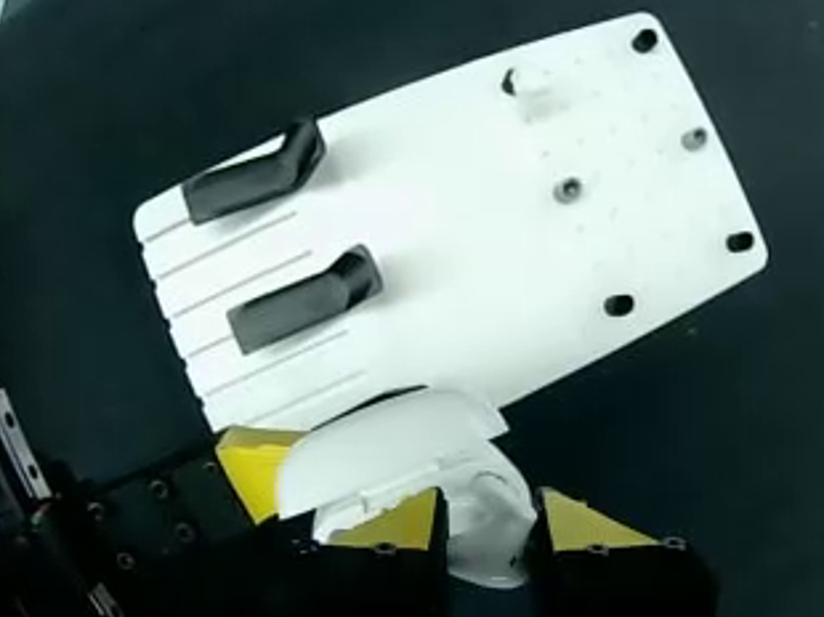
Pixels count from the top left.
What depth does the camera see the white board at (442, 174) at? 26.0cm.
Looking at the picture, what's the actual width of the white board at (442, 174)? 15.7cm.
